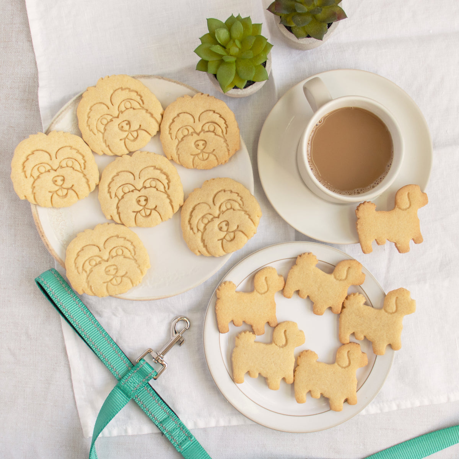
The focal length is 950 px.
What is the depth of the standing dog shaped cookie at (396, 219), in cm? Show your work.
Endpoints: (358, 205), (425, 205)
True size ≈ 6.1 cm
Size in the image = 425 - 358 = 67 px
Distance = focal length * true size / size in the image = 950 * 6.1 / 67 = 86.5 cm
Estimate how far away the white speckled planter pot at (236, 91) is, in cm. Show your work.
Endpoints: (208, 77), (271, 57)
True size ≈ 6.0 cm
Size in the image = sqrt((271 - 208)^2 + (77 - 57)^2) = 66 px
Distance = focal length * true size / size in the image = 950 * 6.0 / 66 = 86.4 cm
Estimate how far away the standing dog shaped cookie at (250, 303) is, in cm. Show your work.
Endpoints: (216, 288), (282, 288)
True size ≈ 6.0 cm
Size in the image = 282 - 216 = 66 px
Distance = focal length * true size / size in the image = 950 * 6.0 / 66 = 86.4 cm
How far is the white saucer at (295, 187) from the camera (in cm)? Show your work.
Endpoints: (257, 156), (431, 156)
True size ≈ 15.8 cm
Size in the image = 431 - 257 = 174 px
Distance = focal length * true size / size in the image = 950 * 15.8 / 174 = 86.3 cm
